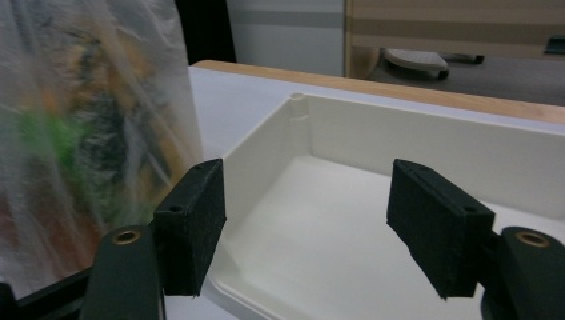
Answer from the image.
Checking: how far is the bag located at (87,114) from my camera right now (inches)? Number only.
8.2
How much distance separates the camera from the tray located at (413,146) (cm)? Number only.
28.9
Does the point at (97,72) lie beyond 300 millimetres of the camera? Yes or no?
no
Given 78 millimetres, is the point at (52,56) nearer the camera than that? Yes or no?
no
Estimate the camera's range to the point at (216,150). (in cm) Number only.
39.7
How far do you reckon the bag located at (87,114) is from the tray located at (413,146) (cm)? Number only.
28.5
